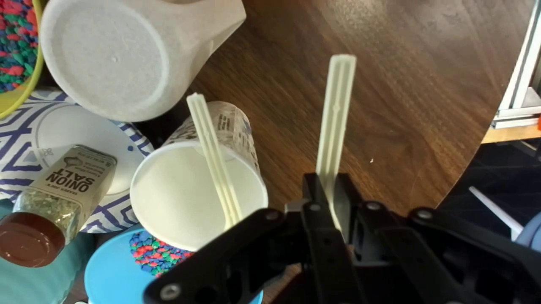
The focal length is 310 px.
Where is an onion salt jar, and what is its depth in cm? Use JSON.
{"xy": [64, 190], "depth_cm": 24.2}
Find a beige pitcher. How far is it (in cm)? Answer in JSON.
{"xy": [114, 59], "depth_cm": 16.5}
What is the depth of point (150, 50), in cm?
16.3
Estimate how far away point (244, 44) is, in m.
0.261
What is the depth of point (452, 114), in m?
0.301
